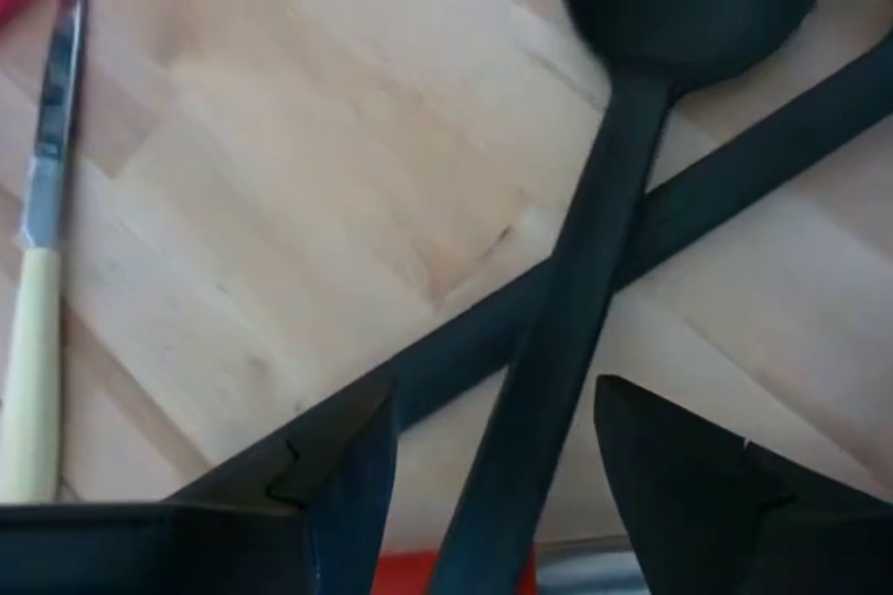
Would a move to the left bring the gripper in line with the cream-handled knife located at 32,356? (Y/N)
Y
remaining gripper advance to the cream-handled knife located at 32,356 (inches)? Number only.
2.7
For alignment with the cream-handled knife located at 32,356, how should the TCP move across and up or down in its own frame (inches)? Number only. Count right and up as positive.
(-6.1, -1.0)
